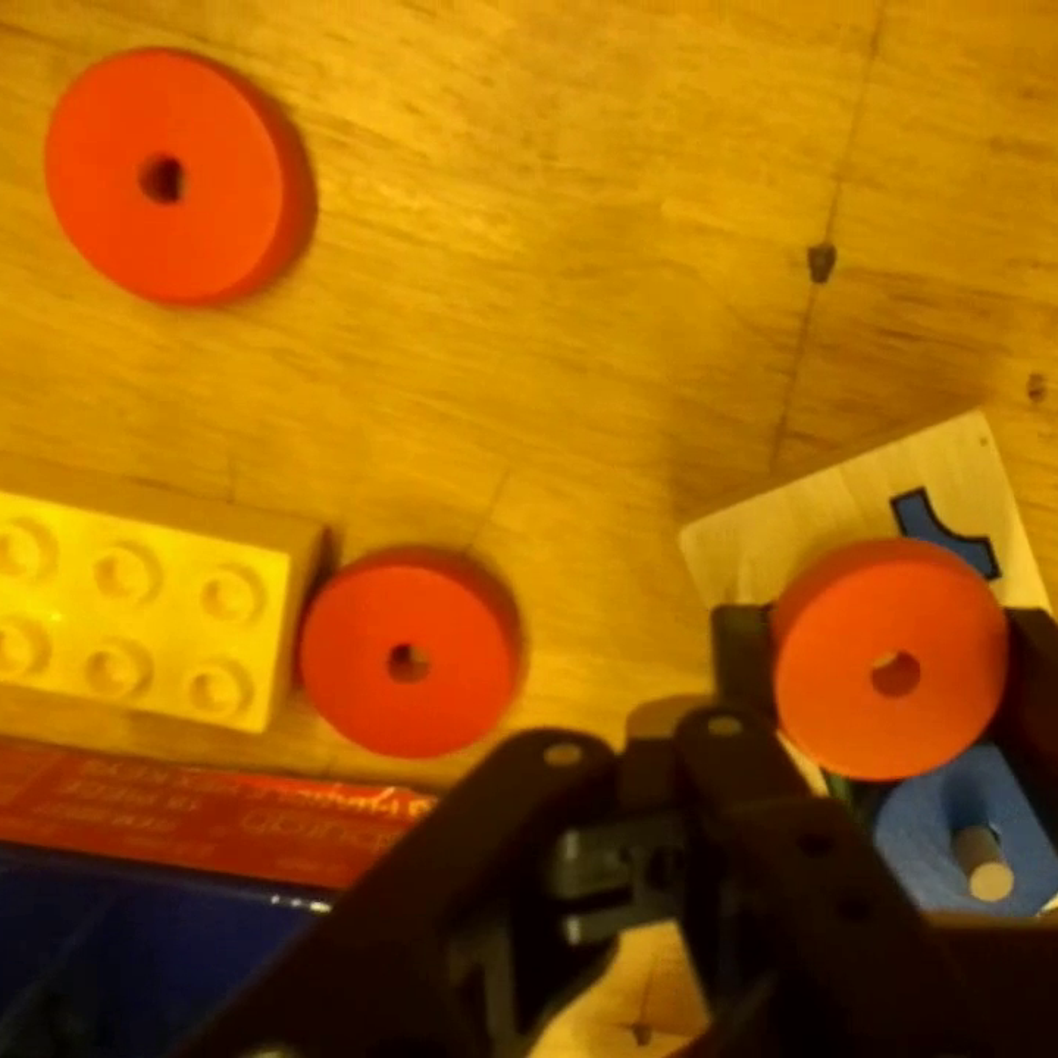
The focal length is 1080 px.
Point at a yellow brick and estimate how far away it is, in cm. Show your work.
Pixel: (60, 582)
Opposite edges: (56, 692), (101, 479)
Size in pixels = sqrt((101 - 56)**2 + (692 - 479)**2) = 218 px
Actual size ~ 3.5 cm
Distance = focal length * actual size / size in pixels = 1080 * 3.5 / 218 = 17.3 cm
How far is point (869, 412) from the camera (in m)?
0.182
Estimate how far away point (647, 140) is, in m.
0.170
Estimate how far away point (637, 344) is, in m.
0.178
